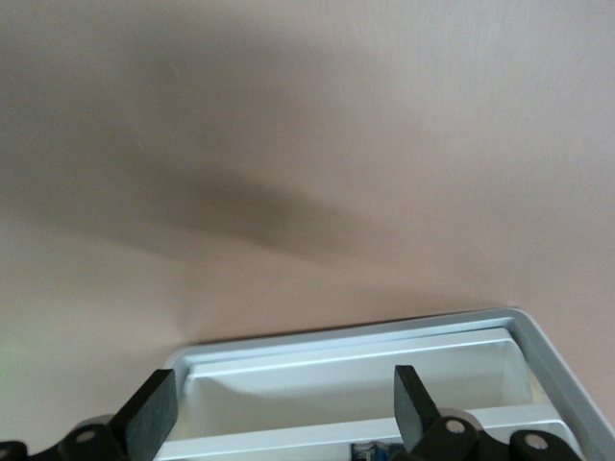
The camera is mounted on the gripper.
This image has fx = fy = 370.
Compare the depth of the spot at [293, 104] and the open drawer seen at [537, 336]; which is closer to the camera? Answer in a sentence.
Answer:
Measured from the camera, the closer of the spot at [293, 104] and the open drawer seen at [537, 336] is the spot at [293, 104].
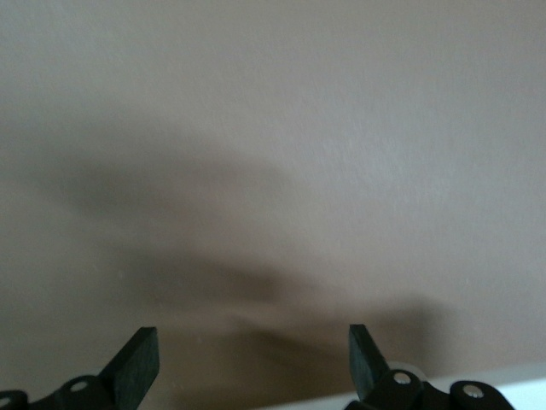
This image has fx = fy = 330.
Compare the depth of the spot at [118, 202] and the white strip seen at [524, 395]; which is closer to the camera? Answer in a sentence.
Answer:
Measured from the camera, the closer of the spot at [118, 202] and the white strip seen at [524, 395] is the spot at [118, 202].
